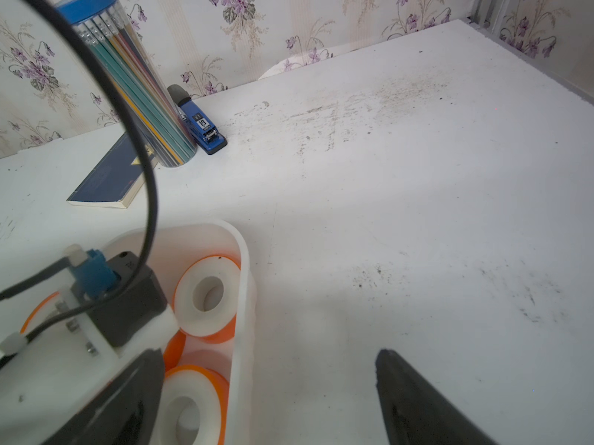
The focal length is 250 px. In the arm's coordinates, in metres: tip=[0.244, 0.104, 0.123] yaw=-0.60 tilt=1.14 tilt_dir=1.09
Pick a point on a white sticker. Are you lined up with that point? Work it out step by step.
White sticker: pixel (203, 124)
Spot straight below the gripper: (306, 397)
Gap right in the picture ≈ -0.120 m
Gap up in the picture ≈ 0.324 m
Picture right, in the arm's axes = (cos(yaw), sin(yaw)) = (cos(-0.60), sin(-0.60)) = (0.825, -0.565)
Picture up, in the arm's axes = (-sin(yaw), cos(yaw)) = (0.565, 0.825)
Move = gap right × picture right + gap up × picture up = -0.120 × (0.825, -0.565) + 0.324 × (0.565, 0.825) = (0.084, 0.335) m
New position = tip + move = (0.244, 0.104) + (0.084, 0.335) = (0.328, 0.439) m
Distance to move = √(0.084² + 0.335²) = 0.345 m
Lined up (within 0.02 m)? 0.345 ≥ 0.02, so no
